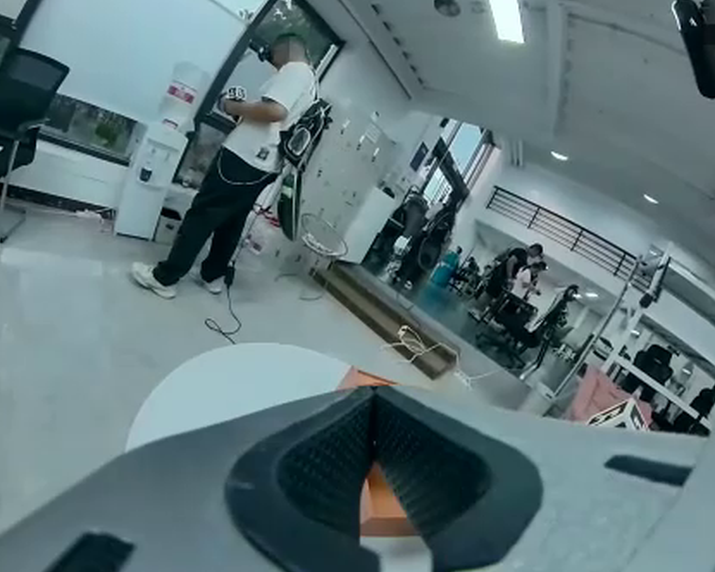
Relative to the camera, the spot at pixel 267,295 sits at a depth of 215.8 centimeters.
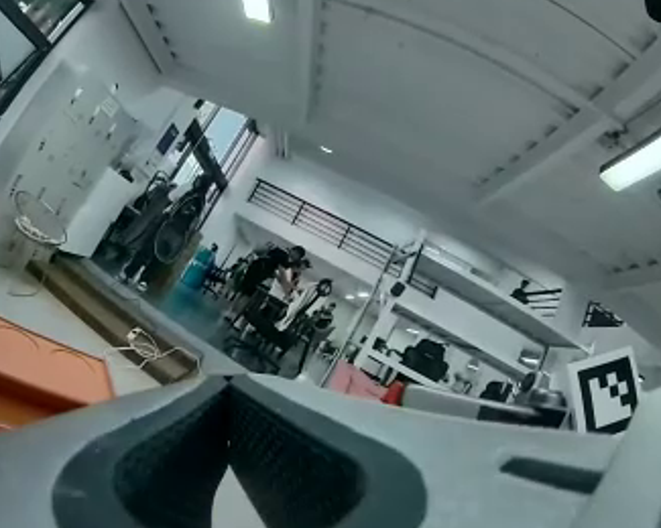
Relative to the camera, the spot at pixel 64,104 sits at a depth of 158.4 centimeters.
